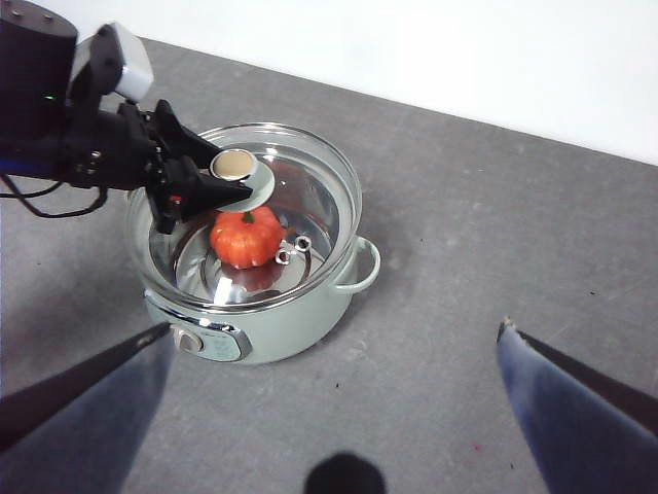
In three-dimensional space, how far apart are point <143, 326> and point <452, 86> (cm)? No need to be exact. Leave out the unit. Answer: 61
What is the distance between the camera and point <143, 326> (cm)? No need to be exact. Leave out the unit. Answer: 57
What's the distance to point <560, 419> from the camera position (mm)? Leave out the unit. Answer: 101
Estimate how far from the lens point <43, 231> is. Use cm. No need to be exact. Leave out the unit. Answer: 66
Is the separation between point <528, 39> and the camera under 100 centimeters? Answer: yes
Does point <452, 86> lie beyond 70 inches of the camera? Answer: no
